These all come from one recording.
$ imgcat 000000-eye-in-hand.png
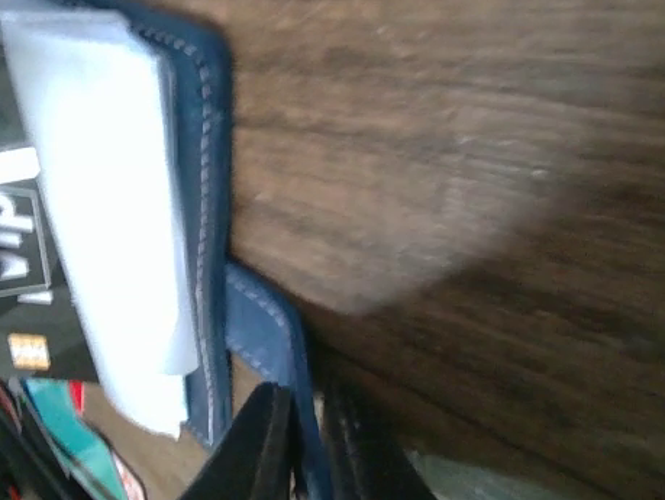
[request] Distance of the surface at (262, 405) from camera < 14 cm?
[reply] Yep
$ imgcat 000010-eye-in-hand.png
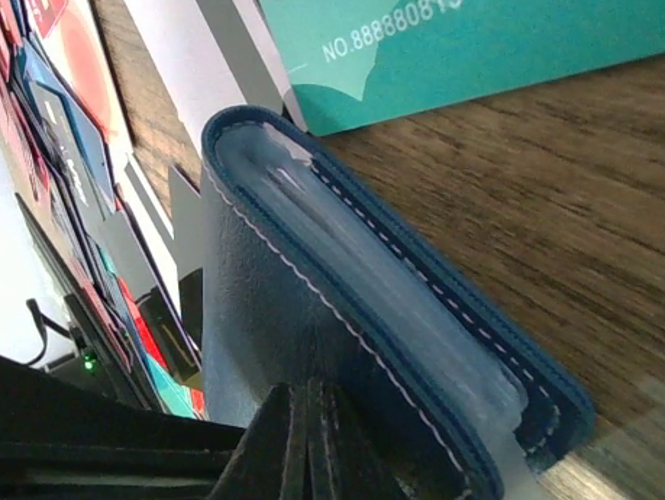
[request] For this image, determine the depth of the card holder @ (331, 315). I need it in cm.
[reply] 8.2 cm
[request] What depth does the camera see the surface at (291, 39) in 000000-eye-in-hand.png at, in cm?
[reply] 7.2 cm
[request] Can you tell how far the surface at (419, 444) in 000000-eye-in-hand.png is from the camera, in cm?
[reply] 9.0 cm
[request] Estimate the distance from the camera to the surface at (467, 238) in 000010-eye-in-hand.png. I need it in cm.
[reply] 8.1 cm
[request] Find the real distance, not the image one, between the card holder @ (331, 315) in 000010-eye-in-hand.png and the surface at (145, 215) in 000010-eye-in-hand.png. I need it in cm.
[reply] 14.6 cm
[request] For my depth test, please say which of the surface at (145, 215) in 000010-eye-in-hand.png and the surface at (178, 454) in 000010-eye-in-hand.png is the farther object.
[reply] The surface at (145, 215) in 000010-eye-in-hand.png
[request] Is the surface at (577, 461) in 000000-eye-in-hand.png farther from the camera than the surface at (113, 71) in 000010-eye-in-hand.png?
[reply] Nope
